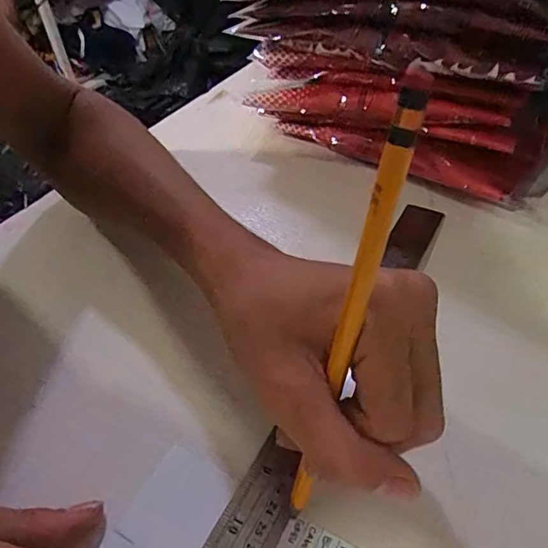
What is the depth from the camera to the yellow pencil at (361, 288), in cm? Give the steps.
Edge pixels: (422, 69), (292, 508)
True size across the line of sight ≈ 15.7 cm
Size in the image = √((422 − 292)² + (508 − 69)²) = 458 px
Focal length ≈ 480 px
Distance from the camera = focal length × true size ÷ size in the image = 480 × 15.7 ÷ 458 = 16.5 cm
